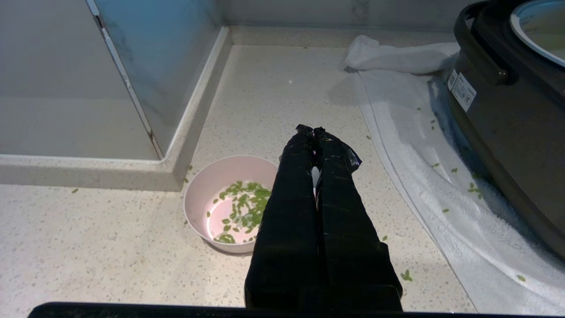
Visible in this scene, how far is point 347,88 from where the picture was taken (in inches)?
20.70

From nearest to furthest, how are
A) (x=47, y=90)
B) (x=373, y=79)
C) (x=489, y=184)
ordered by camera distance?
(x=47, y=90) → (x=489, y=184) → (x=373, y=79)

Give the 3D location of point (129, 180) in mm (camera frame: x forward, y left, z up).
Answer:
(359, 192, -19)

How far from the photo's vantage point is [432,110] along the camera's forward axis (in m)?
0.476

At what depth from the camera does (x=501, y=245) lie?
321mm

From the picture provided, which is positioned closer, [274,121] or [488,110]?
[488,110]

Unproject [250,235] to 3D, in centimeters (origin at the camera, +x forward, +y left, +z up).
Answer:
(32.6, 3.7, -8.0)

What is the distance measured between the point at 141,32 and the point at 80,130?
0.426 ft

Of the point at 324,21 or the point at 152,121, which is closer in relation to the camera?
the point at 152,121

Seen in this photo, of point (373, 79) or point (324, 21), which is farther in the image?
point (324, 21)

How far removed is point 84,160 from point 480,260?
47.4 cm

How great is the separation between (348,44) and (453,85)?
29.1cm

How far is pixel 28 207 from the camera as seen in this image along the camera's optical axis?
35.3 centimetres

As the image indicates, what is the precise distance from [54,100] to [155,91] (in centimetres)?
9.6

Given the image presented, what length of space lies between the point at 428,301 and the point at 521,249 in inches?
5.12

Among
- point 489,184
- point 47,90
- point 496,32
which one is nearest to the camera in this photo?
point 47,90

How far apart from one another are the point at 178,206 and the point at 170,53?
192 mm

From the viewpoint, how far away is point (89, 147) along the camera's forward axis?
33.8 centimetres

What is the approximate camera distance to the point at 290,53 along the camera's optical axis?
0.614m

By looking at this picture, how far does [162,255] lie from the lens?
0.315 meters

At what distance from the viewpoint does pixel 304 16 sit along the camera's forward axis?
606mm

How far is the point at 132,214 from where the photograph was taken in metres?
0.349

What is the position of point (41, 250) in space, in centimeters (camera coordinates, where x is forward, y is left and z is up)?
(31.7, 26.8, -9.5)
